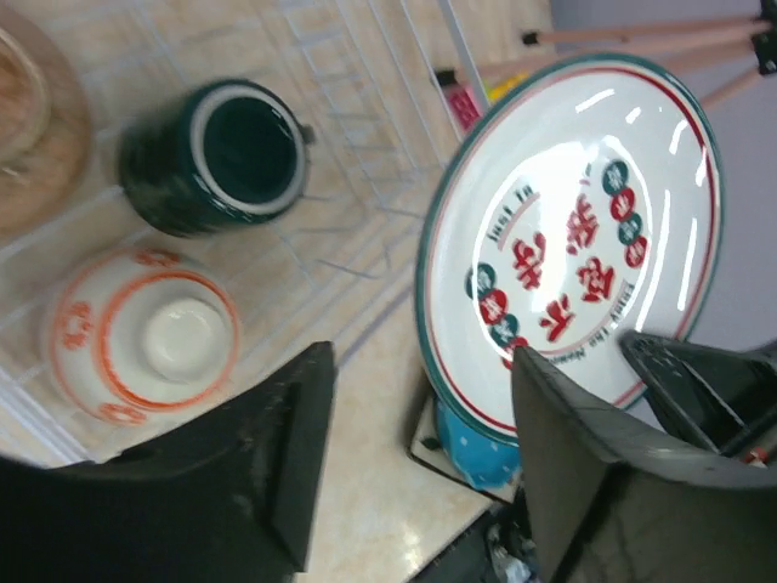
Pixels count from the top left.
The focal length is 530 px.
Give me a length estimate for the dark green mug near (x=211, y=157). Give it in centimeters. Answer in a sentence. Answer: End to end, the dark green mug near (x=211, y=157) spans about 11.6 cm.
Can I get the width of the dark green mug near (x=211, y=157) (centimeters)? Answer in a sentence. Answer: The physical width of the dark green mug near (x=211, y=157) comes out to 7.2 cm.
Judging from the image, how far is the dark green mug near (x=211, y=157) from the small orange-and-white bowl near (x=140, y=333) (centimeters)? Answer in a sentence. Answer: From the dark green mug near (x=211, y=157) to the small orange-and-white bowl near (x=140, y=333) it is 10.1 cm.
